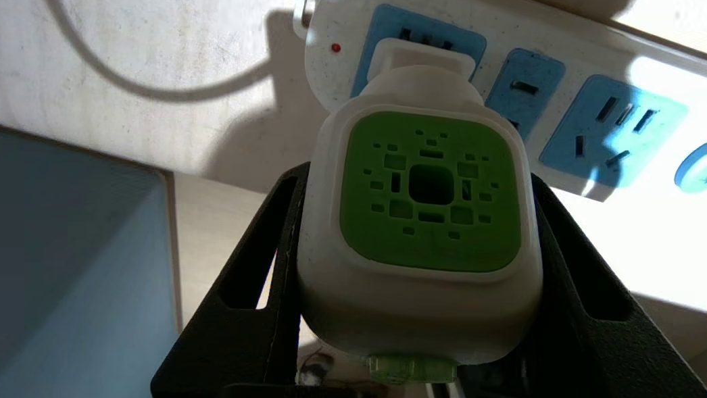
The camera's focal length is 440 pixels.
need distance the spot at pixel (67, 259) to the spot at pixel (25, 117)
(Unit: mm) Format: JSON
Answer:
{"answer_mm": 946}
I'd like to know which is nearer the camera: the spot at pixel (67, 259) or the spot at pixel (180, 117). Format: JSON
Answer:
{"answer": "spot at pixel (180, 117)"}
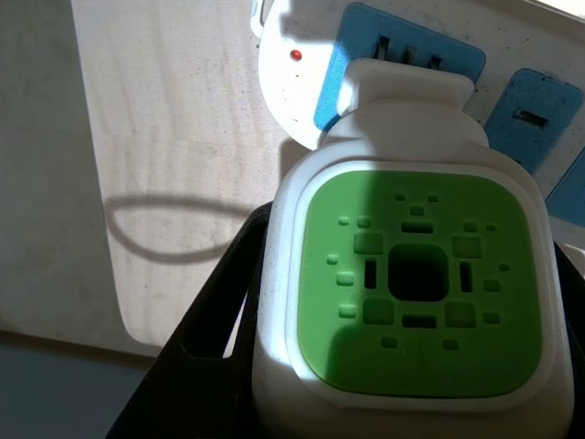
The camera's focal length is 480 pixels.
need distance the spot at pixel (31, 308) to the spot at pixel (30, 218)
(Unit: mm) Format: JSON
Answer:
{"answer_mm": 288}
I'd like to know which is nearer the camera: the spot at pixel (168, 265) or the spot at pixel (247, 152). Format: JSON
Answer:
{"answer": "spot at pixel (247, 152)"}
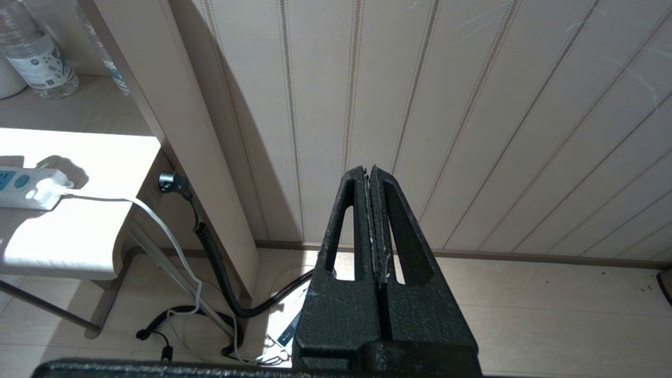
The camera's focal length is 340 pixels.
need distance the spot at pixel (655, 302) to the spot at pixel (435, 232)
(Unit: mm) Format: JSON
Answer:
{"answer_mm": 813}
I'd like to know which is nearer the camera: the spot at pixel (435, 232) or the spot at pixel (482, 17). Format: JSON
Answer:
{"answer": "spot at pixel (482, 17)"}
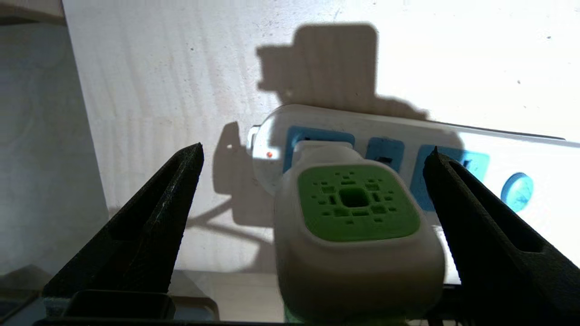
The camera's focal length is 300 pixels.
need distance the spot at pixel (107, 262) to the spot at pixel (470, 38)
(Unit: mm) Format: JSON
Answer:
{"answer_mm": 188}
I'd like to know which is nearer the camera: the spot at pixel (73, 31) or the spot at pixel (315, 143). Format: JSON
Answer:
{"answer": "spot at pixel (315, 143)"}
